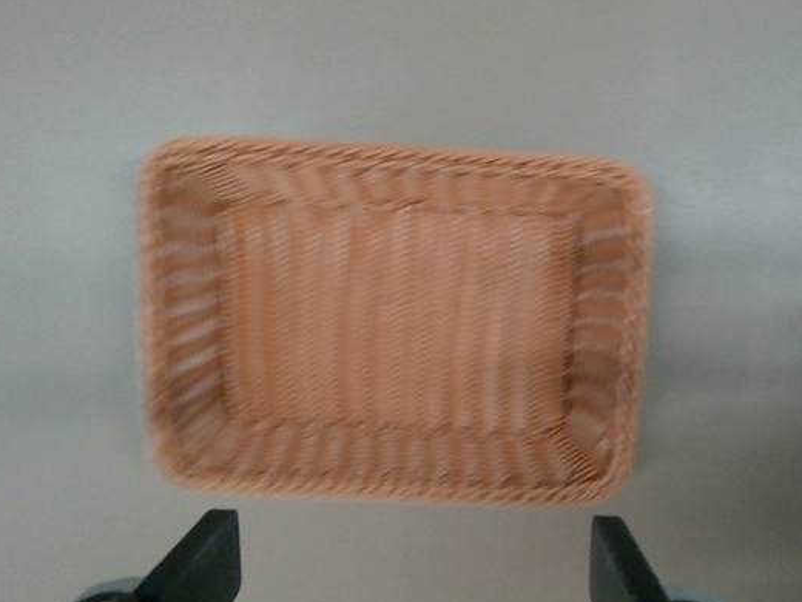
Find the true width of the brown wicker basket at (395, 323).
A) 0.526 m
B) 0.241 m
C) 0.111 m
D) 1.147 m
B) 0.241 m
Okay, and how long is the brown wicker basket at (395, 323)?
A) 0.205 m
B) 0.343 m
B) 0.343 m
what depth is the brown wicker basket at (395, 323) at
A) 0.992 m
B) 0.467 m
B) 0.467 m
